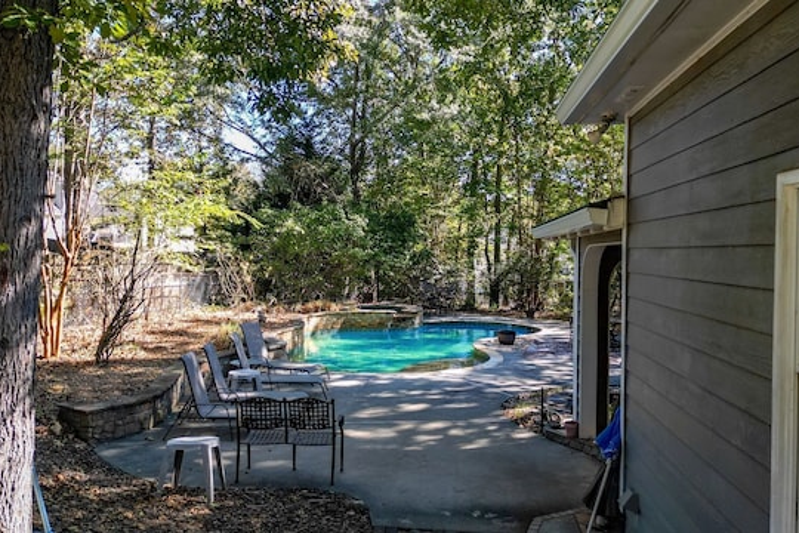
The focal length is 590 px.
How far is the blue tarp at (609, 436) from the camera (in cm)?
452.3
